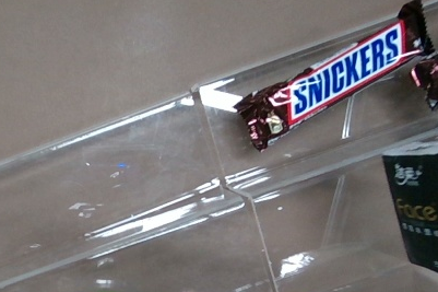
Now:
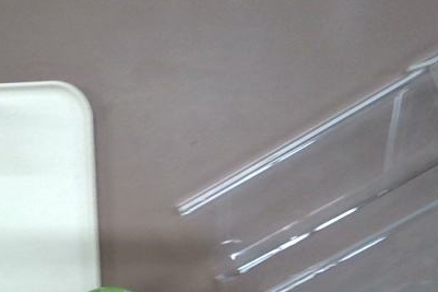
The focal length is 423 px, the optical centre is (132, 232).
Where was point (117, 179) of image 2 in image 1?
out of view
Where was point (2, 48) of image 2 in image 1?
out of view
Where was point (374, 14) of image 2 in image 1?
[155, 26]
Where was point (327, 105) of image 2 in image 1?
[95, 113]
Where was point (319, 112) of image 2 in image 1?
[87, 118]
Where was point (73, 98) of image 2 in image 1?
out of view
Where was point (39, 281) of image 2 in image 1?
out of view
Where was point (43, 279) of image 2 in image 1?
out of view
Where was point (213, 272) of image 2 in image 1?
out of view
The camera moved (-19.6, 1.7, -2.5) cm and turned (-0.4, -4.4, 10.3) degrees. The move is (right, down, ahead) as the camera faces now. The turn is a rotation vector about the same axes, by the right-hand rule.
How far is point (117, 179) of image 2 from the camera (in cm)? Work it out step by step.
In image 1: out of view, so can't triangulate
Depth by eye: about 39.8 cm
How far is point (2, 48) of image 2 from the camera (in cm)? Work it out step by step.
In image 1: out of view, so can't triangulate
Depth by eye: about 38.6 cm
